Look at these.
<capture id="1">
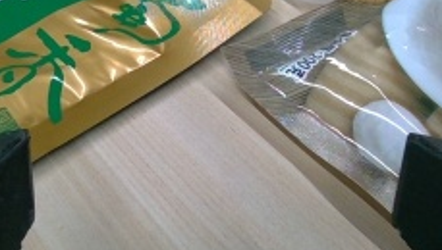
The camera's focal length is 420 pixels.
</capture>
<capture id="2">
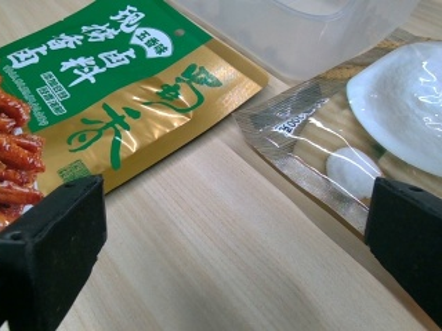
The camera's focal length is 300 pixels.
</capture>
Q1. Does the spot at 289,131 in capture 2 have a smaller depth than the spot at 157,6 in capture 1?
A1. yes

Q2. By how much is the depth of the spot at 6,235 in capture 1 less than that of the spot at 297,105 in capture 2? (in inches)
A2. 3.8

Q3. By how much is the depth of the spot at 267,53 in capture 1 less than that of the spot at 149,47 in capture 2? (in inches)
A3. 1.4

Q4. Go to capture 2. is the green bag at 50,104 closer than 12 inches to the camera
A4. yes

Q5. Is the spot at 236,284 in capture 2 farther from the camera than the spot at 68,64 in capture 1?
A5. no

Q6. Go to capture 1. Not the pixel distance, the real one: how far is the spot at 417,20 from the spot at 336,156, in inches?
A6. 2.6

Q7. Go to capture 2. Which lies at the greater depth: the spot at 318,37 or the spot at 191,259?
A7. spot at 318,37

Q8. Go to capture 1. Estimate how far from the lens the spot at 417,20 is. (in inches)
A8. 6.7

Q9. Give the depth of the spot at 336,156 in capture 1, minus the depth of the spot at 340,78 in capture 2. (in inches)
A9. -1.3

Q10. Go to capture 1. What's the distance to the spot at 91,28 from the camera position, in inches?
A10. 6.9

